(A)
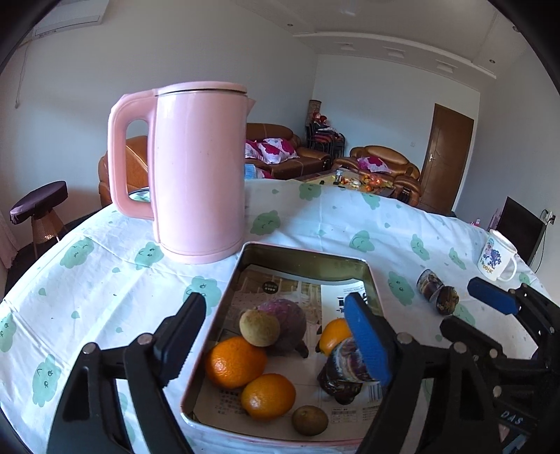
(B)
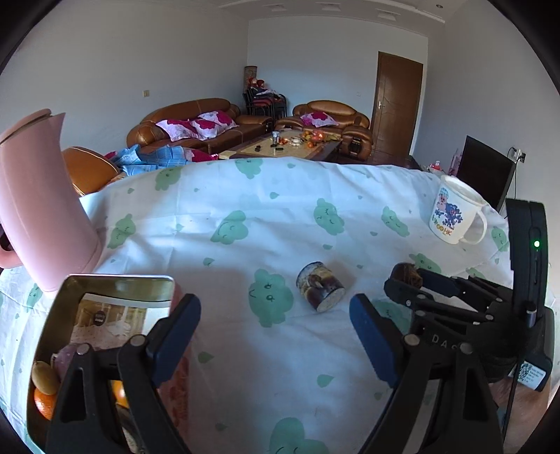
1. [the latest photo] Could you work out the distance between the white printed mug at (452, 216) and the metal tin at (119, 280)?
46 cm.
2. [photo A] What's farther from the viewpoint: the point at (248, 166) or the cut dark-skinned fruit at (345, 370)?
The point at (248, 166).
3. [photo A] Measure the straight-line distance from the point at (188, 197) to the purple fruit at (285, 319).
18 cm.
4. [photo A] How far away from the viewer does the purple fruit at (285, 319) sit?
16 cm.
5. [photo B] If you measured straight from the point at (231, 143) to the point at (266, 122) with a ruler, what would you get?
109 cm.
